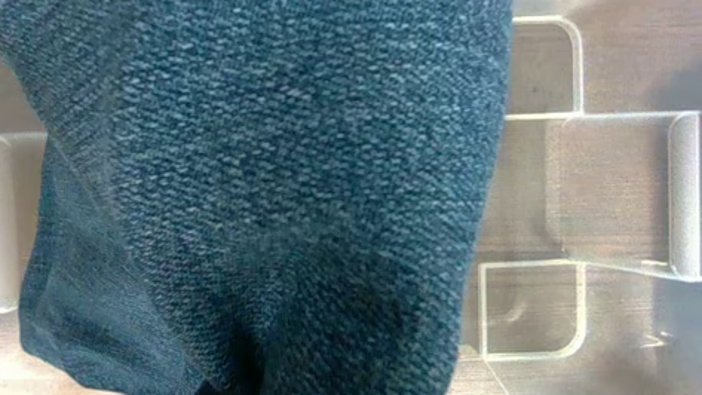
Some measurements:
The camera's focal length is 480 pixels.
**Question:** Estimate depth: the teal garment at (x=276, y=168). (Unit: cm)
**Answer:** 6.8 cm or so.

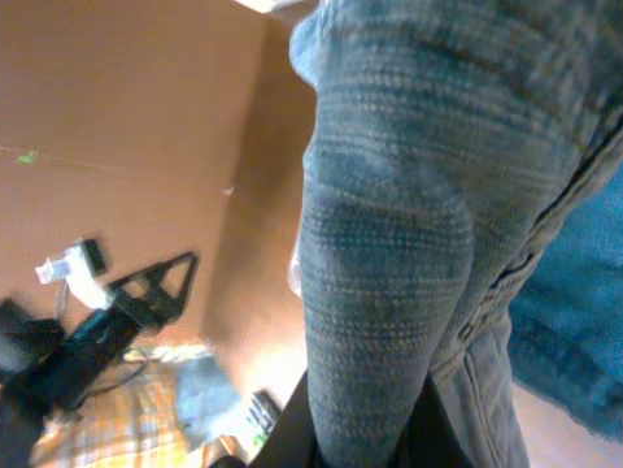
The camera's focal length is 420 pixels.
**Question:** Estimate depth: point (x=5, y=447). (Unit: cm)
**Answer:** 40.9 cm or so.

